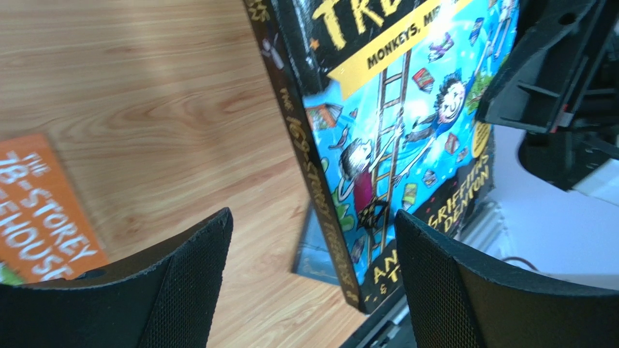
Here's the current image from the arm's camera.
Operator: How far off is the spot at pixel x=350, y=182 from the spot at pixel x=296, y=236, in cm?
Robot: Approx. 31.1 cm.
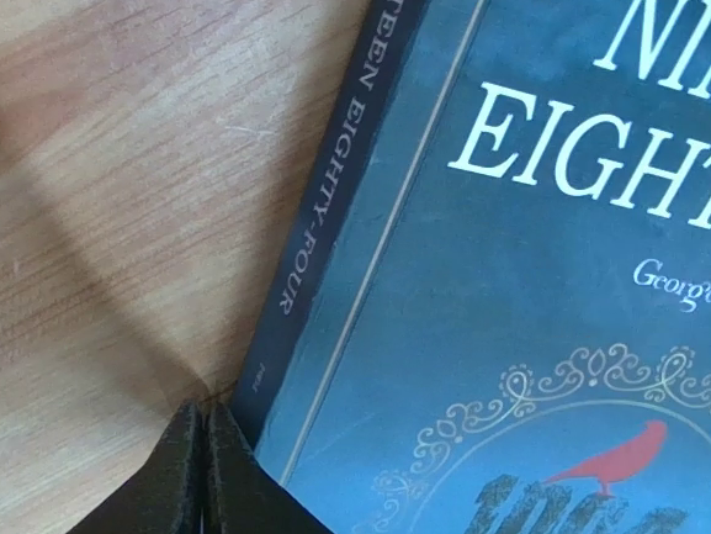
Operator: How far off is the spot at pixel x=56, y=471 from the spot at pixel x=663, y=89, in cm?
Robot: Approx. 12.0 cm.
